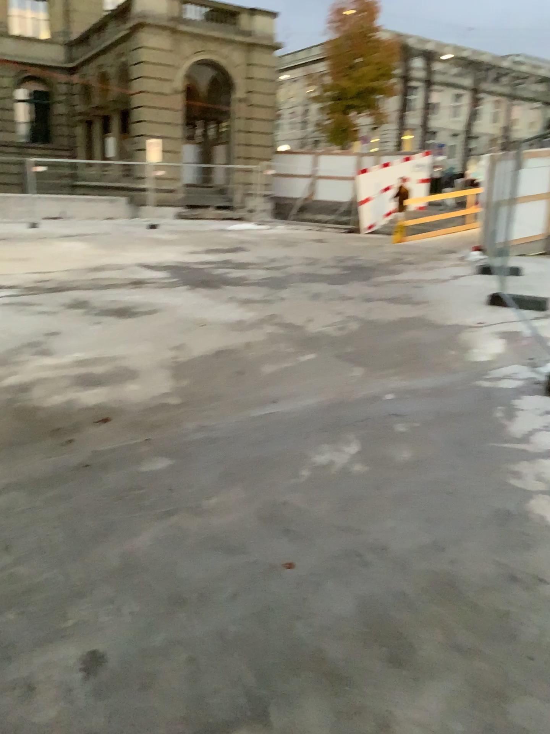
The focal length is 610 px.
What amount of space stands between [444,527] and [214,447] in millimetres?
1407

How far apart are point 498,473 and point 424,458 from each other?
401 mm

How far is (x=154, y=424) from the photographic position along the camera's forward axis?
12.8 feet

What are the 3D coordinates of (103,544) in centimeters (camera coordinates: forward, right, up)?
(258, -73, -79)

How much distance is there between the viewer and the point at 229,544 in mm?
2596

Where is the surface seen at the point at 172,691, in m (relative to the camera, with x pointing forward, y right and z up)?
(1.84, -0.31, -1.00)

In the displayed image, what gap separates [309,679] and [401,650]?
13.0 inches

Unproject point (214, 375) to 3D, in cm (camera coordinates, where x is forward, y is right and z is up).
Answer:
(488, -47, -13)

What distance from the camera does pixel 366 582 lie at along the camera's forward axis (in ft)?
7.73

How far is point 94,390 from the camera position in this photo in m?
4.50

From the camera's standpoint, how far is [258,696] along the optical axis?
1.82 metres

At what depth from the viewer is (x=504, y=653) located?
6.59 feet

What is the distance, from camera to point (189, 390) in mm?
4547

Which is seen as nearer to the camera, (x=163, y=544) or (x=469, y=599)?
(x=469, y=599)

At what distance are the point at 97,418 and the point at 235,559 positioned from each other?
5.99 feet

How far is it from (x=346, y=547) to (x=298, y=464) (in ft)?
2.72

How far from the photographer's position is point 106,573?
239 cm

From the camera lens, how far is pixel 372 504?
9.66 ft

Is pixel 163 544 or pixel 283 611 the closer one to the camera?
pixel 283 611

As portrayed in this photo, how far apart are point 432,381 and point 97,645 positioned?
3409mm
